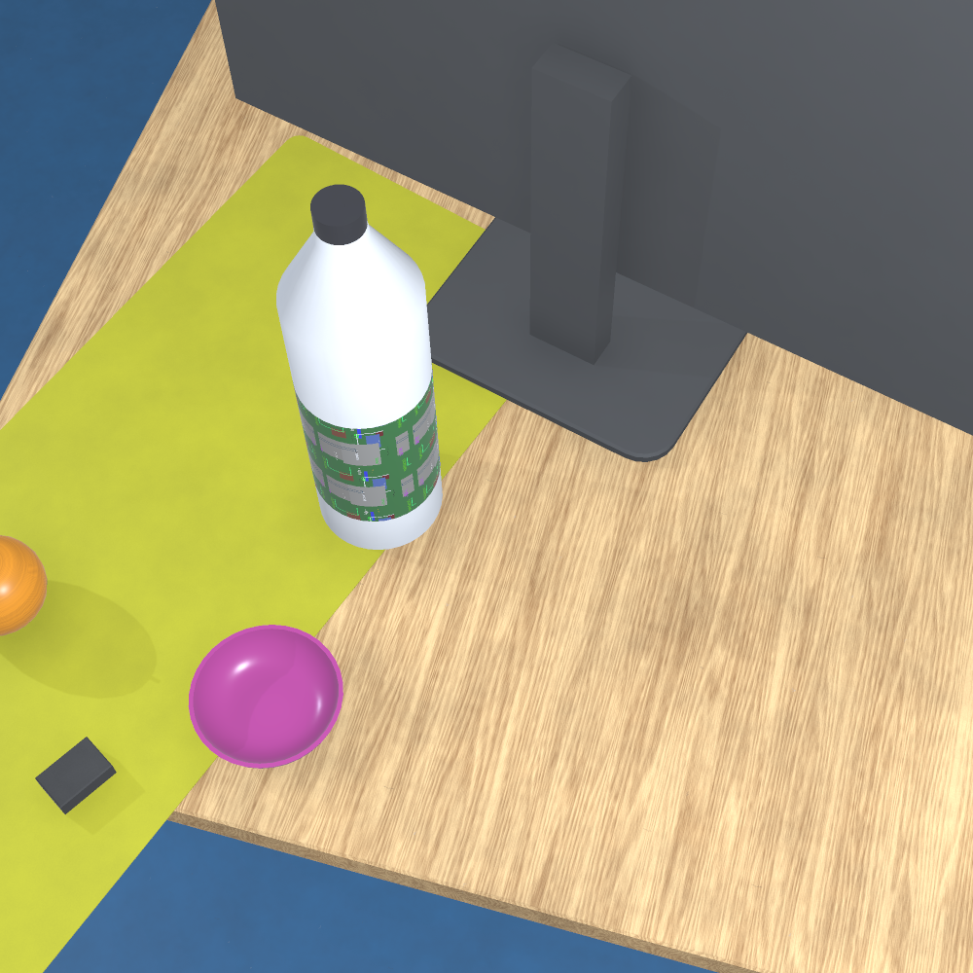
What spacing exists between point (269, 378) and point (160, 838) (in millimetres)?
953

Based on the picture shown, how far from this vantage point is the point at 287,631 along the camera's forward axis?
1.052m

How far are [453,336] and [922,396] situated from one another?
349 millimetres

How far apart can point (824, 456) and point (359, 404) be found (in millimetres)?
372

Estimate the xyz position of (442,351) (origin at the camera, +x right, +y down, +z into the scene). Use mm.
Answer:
(-33, -100, 1184)

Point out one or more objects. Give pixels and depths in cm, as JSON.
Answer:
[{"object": "bottle", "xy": [362, 376], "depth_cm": 92.9}, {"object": "bowl", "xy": [266, 696], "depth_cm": 105.0}]

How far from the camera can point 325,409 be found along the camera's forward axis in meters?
0.966

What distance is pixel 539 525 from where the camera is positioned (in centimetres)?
111.8

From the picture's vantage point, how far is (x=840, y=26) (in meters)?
0.842

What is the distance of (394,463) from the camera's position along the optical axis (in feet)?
3.344

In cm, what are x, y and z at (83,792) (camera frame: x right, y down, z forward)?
(-25.7, 19.5, 101.2)

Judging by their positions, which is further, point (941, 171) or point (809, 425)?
point (809, 425)

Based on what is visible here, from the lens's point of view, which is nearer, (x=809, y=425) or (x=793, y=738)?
(x=793, y=738)

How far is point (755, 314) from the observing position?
1.069 meters

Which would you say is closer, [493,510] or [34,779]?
[34,779]

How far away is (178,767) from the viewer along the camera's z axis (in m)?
1.030

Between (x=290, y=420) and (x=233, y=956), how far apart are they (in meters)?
0.945

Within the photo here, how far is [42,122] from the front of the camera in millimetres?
2573
